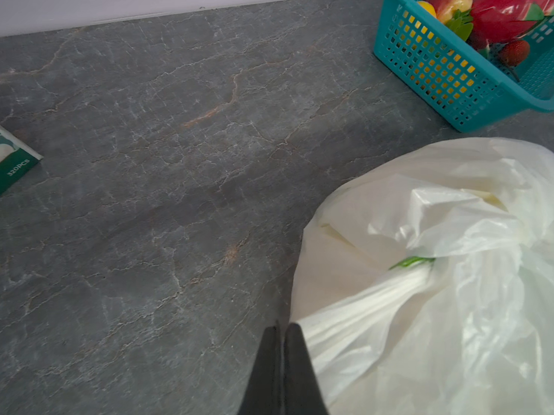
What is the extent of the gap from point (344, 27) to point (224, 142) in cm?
29.6

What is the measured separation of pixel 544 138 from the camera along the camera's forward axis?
1.344ft

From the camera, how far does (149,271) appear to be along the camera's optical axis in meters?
0.270

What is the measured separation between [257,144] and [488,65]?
0.914 feet

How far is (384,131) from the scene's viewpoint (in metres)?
0.368

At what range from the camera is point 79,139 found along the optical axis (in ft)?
0.997

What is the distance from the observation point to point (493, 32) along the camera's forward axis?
0.402 metres

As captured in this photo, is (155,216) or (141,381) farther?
(155,216)

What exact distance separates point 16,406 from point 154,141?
26.7 centimetres

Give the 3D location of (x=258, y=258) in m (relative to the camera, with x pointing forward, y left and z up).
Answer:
(0.289, 0.021, -0.053)

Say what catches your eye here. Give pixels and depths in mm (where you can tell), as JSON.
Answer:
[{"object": "teal basket", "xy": [417, 77], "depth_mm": 373}, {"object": "plastic bag", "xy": [456, 210]}]

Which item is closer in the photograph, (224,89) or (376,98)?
(224,89)

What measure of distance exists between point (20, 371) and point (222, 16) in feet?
1.574

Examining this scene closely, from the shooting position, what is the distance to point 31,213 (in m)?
0.272

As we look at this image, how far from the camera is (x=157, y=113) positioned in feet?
1.078

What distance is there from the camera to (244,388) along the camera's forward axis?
250mm

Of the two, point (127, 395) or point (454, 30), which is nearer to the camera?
point (127, 395)

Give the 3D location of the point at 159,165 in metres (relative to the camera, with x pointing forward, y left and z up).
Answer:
(0.308, 0.144, 0.049)
